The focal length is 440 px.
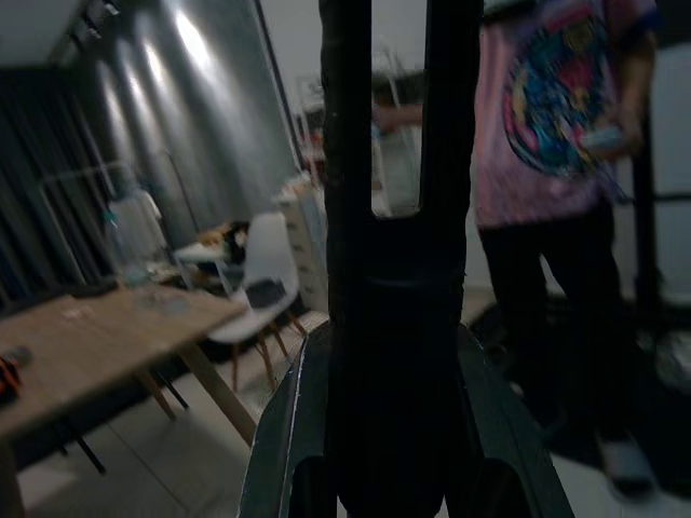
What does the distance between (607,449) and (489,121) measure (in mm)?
901

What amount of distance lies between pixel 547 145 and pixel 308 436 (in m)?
1.088

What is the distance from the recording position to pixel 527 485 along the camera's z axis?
6.2 centimetres

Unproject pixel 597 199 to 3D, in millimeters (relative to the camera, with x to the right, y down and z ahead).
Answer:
(577, -134, 992)

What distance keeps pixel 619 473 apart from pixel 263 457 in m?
1.293

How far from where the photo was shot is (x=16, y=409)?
81.0 centimetres

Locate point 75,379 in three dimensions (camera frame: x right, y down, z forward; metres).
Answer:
(-0.543, 0.244, 0.866)

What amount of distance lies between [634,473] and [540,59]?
993 mm

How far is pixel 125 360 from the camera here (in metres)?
0.884

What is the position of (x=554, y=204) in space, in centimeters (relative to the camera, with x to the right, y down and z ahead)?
(49.5, -12.6, 103.0)

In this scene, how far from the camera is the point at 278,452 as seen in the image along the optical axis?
65 millimetres

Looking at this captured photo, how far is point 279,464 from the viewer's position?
6.3 centimetres

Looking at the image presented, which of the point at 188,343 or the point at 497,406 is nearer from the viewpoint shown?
the point at 497,406

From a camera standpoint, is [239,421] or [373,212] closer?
[373,212]

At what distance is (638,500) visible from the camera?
1.004 meters

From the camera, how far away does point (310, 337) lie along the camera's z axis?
85mm

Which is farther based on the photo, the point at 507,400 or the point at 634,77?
the point at 634,77

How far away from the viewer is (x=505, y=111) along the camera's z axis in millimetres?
1044

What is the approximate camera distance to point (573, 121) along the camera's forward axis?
0.957m

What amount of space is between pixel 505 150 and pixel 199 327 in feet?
2.742
